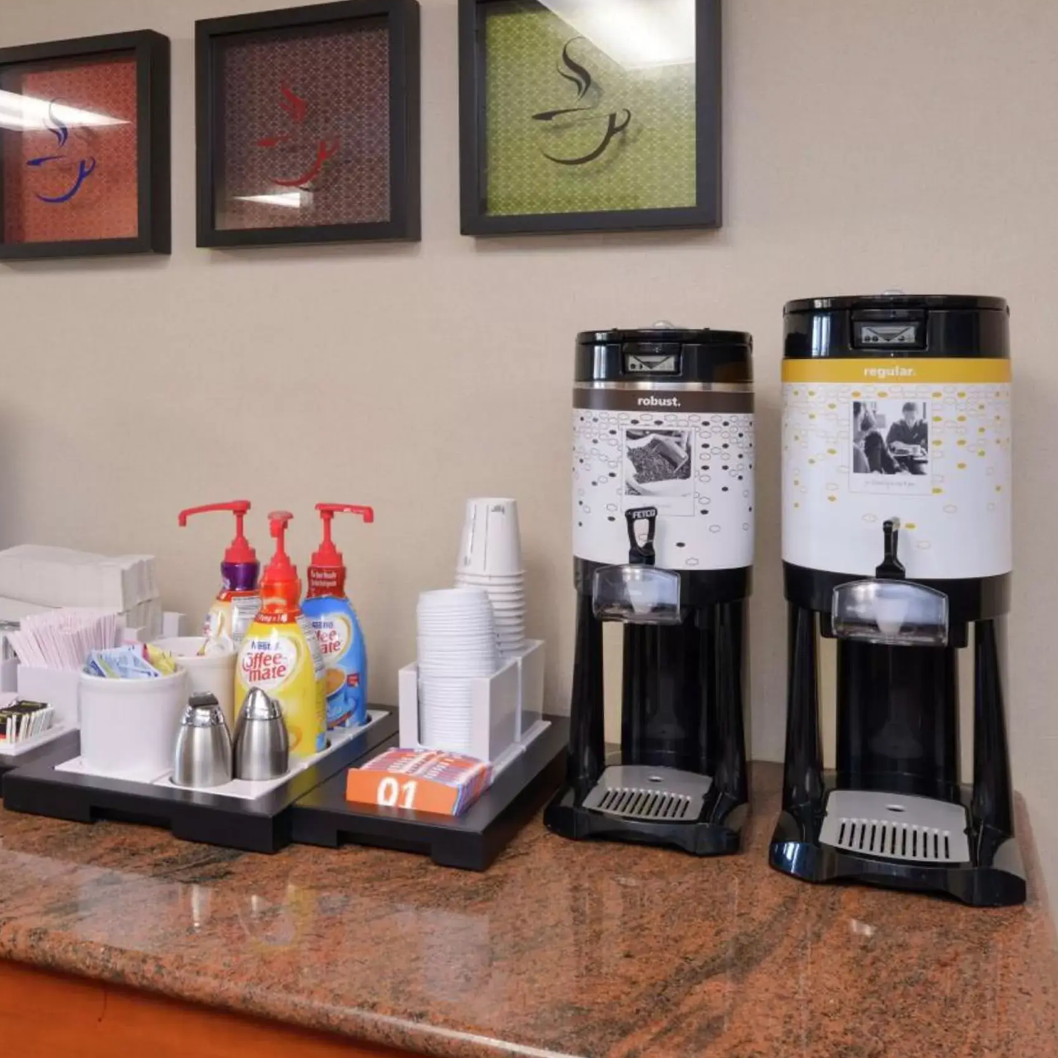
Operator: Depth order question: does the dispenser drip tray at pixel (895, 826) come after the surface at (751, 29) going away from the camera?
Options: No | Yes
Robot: No
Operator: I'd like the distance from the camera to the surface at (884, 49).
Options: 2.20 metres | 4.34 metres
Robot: 2.20 metres
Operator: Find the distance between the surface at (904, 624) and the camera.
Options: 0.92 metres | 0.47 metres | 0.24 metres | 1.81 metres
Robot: 1.81 metres
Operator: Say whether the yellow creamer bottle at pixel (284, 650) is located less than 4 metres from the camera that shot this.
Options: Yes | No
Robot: Yes
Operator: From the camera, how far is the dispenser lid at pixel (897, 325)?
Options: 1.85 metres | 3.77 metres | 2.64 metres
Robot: 1.85 metres
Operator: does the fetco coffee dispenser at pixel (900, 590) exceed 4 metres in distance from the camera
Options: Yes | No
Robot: No
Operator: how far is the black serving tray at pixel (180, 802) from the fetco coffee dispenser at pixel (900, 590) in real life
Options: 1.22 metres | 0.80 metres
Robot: 0.80 metres
